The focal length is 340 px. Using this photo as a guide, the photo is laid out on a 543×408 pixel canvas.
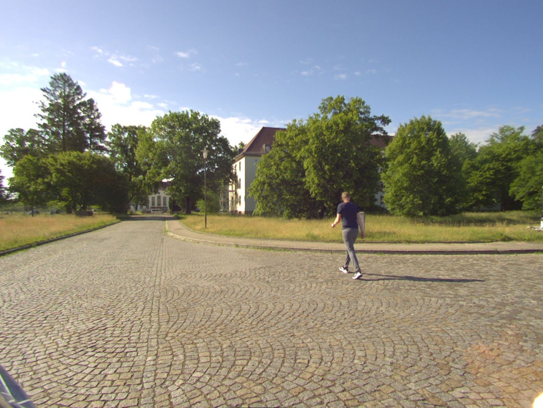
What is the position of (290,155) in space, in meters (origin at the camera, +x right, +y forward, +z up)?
(1.87, 33.59, 4.66)

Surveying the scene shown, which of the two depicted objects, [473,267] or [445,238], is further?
[445,238]

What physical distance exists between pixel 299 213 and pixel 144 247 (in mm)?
22462

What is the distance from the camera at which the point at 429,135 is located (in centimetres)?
4024

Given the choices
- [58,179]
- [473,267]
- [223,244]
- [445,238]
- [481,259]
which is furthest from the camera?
[58,179]

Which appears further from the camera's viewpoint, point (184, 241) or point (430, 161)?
point (430, 161)

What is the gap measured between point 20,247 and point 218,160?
4230cm

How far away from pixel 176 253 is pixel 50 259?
3693 mm

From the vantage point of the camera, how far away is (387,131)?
36716mm

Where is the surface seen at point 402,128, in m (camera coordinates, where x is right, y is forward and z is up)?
(16.52, 43.05, 9.32)

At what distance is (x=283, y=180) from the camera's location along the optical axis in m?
32.0

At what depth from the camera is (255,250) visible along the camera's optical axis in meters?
12.5

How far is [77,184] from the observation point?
5228 cm

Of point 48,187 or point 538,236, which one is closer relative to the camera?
point 538,236

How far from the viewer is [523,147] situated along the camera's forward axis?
2521 inches

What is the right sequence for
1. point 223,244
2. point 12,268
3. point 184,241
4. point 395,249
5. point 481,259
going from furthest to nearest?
point 184,241, point 223,244, point 395,249, point 481,259, point 12,268

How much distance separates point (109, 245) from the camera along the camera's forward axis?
14.4m

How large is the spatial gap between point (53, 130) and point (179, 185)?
38.2m

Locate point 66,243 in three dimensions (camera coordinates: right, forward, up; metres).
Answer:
(-9.82, 16.04, -1.83)

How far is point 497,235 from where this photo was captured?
1384 centimetres

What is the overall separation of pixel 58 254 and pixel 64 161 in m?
51.0

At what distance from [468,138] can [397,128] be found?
1119 inches

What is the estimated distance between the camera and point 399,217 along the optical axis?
61.5 feet
